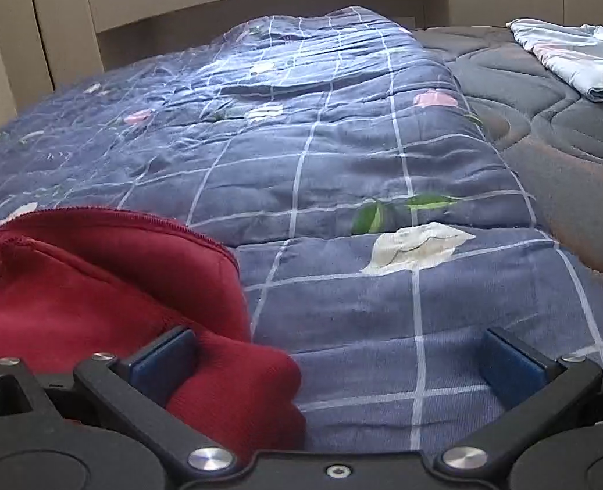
which of the spot at <111, 21> and the spot at <35, 171> does the camera see from farther away
Probably the spot at <111, 21>.
Checking: how far is the spot at <118, 399> from my camera right now?
The spot at <118, 399> sits about 2.9 inches away.
For my depth test, please say which of the spot at <179, 117> and the spot at <163, 249> is the farther object.
The spot at <179, 117> lies farther out.
What's the range from the camera to the spot at <259, 54>?
Somewhere near 27.7 inches.
Looking at this photo, what's the depth of the spot at <464, 116>?
12.3 inches or so.
Based on this photo, what's the distance between the spot at <179, 117> and the spot at <111, 21>?
roughly 54.5 inches
